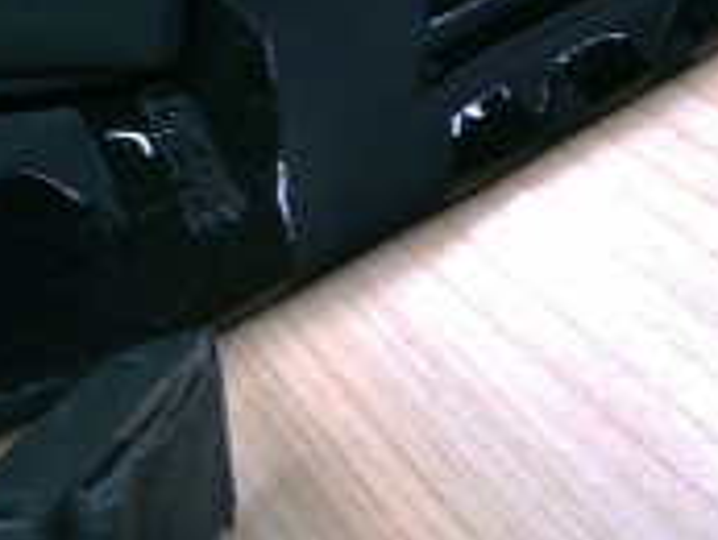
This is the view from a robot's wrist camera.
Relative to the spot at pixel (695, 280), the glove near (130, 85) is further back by 2.1 centimetres.
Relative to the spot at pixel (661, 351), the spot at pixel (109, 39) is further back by 2.6 centimetres.
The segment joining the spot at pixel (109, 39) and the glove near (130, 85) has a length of 0.7 centimetres.
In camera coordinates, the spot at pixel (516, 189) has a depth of 12.2 centimetres.
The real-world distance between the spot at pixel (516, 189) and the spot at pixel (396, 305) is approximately 2.4 centimetres.
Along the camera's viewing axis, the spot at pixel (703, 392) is 10.4 centimetres out.
